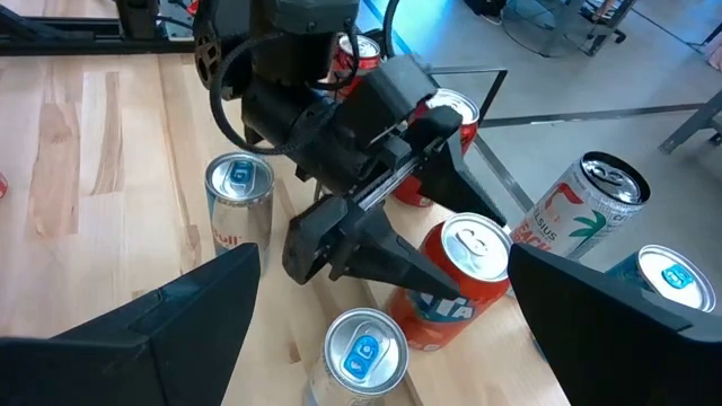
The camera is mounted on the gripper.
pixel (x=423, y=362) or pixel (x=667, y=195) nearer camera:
Pixel (x=423, y=362)
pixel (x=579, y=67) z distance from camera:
116.7 inches
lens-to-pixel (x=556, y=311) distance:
3.4 inches
